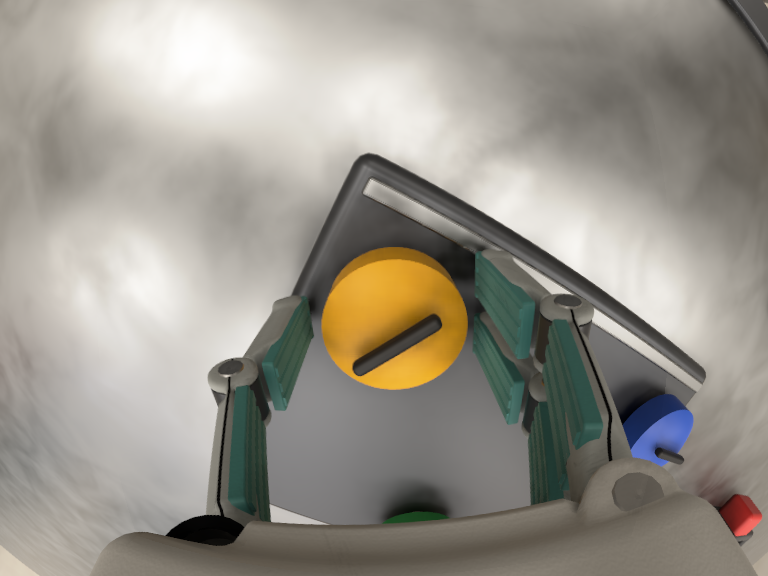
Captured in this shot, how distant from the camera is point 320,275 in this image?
0.15 metres

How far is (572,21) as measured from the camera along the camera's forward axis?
0.386ft

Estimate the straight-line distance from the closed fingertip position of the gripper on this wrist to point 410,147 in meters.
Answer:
0.07

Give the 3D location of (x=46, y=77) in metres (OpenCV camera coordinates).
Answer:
(-0.189, -0.118, 0.117)

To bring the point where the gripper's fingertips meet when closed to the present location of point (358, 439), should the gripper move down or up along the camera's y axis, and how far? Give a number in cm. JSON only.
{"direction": "down", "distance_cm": 6.4}

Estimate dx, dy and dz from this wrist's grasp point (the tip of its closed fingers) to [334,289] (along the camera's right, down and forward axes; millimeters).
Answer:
(-20, -14, -7)

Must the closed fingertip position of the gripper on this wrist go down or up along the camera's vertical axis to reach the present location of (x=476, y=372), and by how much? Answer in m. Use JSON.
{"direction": "down", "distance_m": 0.025}

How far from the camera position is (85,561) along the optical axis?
339 millimetres

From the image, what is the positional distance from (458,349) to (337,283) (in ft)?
0.16

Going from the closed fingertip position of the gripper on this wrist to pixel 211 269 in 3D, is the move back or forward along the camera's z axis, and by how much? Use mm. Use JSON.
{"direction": "forward", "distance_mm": 30}

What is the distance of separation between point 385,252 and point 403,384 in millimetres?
50

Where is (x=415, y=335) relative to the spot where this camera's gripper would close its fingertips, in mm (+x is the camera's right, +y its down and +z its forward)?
(6, 0, -16)

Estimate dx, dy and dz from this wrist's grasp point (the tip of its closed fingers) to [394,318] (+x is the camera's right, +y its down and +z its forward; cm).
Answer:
(0.0, -0.5, -0.9)

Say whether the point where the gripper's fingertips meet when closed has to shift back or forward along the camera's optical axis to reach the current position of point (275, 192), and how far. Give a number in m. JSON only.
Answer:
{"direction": "forward", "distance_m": 0.018}

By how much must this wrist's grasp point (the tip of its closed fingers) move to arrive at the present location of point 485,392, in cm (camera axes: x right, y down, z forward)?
(4.6, 3.6, 3.9)

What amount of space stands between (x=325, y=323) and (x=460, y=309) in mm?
47

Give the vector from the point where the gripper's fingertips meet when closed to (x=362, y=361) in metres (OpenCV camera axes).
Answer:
(-0.011, 0.009, -0.011)

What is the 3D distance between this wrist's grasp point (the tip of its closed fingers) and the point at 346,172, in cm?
6.7

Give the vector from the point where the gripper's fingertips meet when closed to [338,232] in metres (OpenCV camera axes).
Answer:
(-0.021, -0.036, 0.010)

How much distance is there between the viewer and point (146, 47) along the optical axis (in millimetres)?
120
